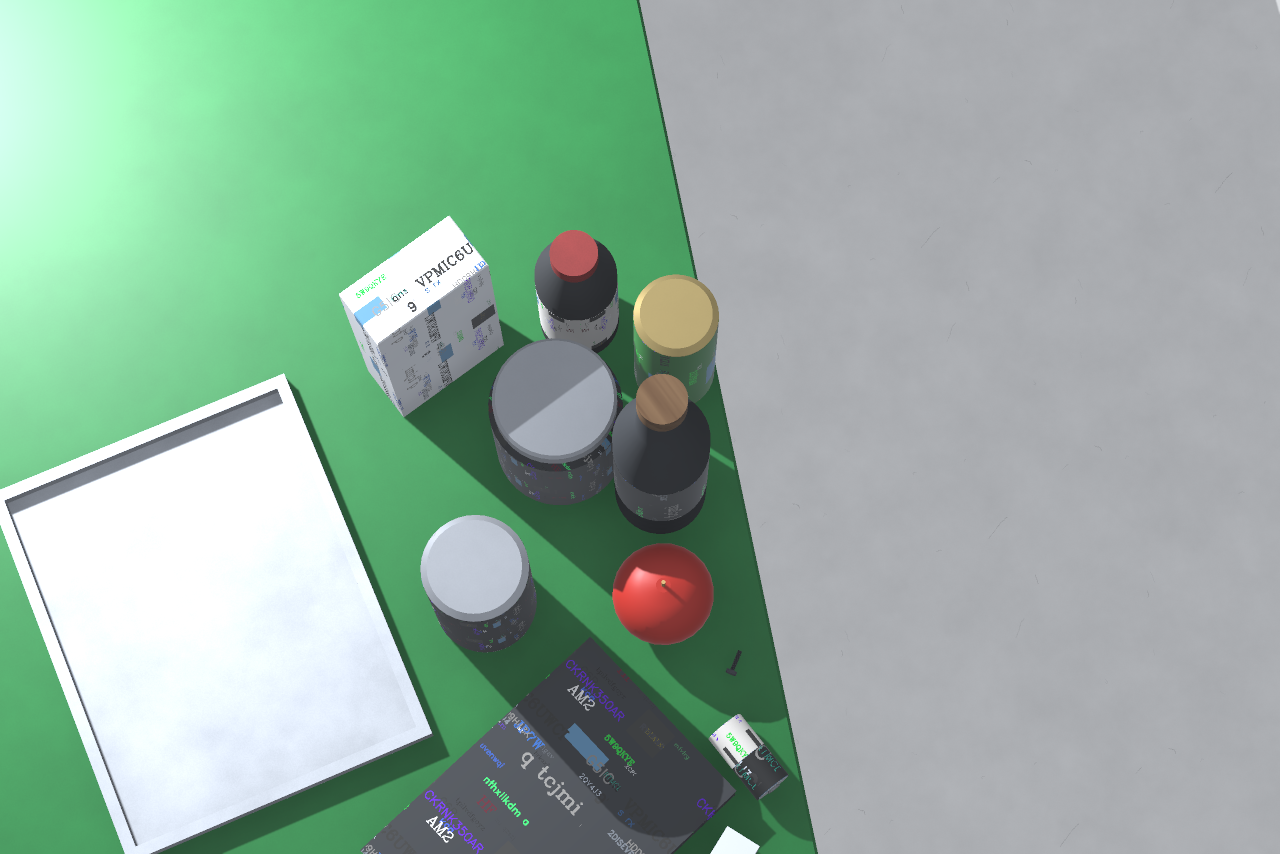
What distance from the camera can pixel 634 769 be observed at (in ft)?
5.468

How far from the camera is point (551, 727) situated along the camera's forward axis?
1673mm

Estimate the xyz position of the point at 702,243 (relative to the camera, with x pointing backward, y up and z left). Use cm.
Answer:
(-243.4, 17.0, -5.8)

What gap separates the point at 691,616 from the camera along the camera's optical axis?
1661 millimetres

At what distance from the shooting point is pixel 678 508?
166.0 cm

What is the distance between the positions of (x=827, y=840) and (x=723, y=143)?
25.65 inches

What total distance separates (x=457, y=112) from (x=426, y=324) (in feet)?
0.804

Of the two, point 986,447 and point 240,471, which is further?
point 986,447

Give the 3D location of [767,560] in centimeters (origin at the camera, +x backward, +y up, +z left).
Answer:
(-236.0, -12.0, -11.4)

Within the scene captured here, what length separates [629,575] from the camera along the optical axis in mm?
1665

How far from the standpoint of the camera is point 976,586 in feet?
7.721

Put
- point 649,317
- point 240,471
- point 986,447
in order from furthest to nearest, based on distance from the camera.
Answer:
point 986,447 → point 240,471 → point 649,317

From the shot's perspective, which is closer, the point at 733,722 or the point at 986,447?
the point at 733,722

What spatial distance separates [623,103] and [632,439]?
0.326 metres

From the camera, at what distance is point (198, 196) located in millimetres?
1784

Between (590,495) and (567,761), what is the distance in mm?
175

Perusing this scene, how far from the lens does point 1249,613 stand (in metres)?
2.346
